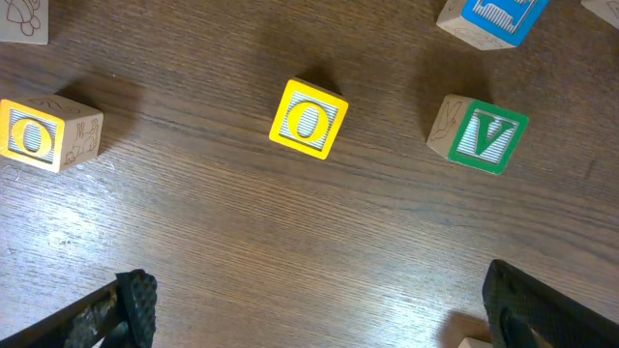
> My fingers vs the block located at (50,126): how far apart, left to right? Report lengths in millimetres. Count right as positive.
-127
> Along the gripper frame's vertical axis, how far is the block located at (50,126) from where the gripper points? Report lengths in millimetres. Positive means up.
26
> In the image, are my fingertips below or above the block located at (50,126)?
below
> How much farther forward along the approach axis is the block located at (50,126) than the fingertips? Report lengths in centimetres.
7.7
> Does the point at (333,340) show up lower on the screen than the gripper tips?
yes
